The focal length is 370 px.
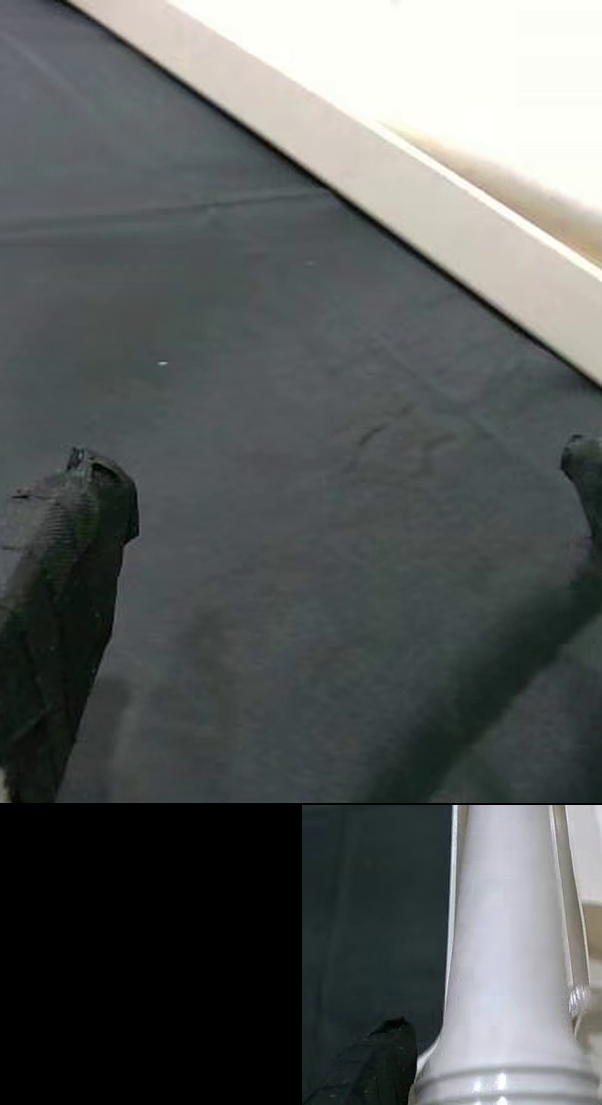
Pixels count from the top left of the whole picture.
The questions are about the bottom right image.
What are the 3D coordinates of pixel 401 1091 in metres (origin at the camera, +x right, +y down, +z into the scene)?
(-0.011, 0.031, 0.084)

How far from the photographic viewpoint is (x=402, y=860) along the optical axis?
233 mm

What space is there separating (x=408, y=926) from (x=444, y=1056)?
0.140 metres

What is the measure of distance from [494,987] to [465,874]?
0.045 meters

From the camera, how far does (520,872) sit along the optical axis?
0.103 metres

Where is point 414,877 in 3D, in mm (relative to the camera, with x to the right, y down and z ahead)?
(-21, -45, 225)

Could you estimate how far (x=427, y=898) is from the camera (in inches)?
8.50

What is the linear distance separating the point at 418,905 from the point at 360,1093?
154 mm

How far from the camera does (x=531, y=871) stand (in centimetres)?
10.3

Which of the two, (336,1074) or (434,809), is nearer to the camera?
(336,1074)

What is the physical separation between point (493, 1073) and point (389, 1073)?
0.078 ft

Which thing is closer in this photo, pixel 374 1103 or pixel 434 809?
pixel 374 1103

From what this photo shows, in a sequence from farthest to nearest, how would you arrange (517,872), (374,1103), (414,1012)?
(414,1012), (517,872), (374,1103)

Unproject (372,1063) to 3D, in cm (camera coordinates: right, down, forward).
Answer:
(-1.6, 2.3, 7.8)

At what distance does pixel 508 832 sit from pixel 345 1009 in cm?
12.7

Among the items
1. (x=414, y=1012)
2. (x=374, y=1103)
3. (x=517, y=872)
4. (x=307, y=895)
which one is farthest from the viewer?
(x=307, y=895)

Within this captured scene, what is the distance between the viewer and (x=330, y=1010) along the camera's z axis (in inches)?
7.71

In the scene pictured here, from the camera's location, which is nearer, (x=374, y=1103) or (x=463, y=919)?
(x=374, y=1103)

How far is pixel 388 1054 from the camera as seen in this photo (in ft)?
0.271

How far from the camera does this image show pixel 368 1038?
0.091 meters

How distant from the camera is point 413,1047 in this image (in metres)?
0.094

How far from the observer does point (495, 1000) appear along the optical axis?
0.084 meters

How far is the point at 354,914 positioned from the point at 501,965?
0.148 m
